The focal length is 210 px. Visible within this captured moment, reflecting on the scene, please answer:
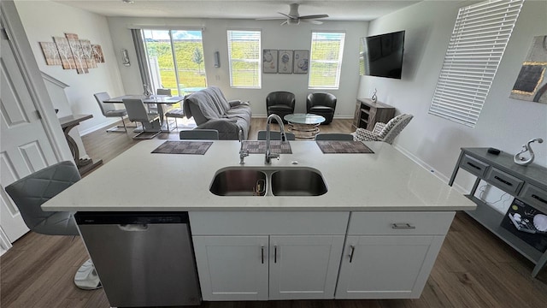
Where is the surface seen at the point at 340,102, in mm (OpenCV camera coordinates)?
(1931, -1488, 6145)

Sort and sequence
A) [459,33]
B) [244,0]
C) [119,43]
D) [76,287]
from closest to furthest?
[76,287]
[459,33]
[244,0]
[119,43]

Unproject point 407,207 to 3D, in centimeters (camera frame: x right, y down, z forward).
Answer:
(66, 26, 106)

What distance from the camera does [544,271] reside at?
5.70 feet

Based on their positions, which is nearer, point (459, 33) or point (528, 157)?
point (528, 157)

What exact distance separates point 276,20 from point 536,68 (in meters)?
4.84

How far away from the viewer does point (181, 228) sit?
111 centimetres

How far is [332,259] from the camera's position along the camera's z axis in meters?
1.23

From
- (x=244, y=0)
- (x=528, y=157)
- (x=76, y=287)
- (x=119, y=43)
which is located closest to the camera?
(x=76, y=287)

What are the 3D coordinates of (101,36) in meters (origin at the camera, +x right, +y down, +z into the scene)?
(-4.21, -2.87, 5.21)

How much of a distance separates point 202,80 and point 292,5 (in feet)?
10.6

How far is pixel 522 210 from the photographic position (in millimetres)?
1932

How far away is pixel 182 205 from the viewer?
1.04 meters

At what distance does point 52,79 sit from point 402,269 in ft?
15.1

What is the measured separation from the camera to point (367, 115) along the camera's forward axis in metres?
4.71

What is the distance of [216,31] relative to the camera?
17.8ft

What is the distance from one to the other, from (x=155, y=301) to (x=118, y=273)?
0.30 m

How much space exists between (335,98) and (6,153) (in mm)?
5650

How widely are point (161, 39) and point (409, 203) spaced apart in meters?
6.66

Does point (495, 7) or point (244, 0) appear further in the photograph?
point (244, 0)

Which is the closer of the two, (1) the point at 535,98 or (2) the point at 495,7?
(1) the point at 535,98

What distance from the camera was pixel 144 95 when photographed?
487 centimetres

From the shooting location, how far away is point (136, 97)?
184 inches
